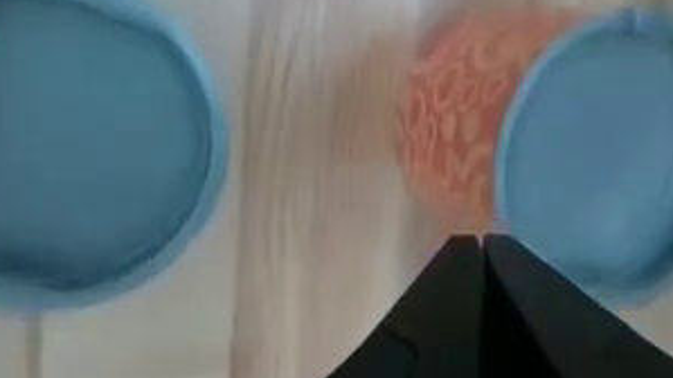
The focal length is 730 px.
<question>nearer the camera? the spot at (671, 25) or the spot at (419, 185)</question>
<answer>The spot at (671, 25).</answer>
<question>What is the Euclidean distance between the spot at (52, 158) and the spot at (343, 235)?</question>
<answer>Approximately 7.6 cm.</answer>
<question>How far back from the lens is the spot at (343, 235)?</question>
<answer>Approximately 19.3 cm.</answer>
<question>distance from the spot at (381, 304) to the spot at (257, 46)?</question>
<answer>Approximately 7.7 cm.</answer>
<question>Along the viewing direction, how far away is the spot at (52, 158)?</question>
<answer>Approximately 14.4 cm.</answer>
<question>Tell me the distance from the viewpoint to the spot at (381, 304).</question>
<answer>Approximately 20.1 cm.</answer>
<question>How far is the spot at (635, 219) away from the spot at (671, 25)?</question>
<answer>Approximately 4.2 cm.</answer>
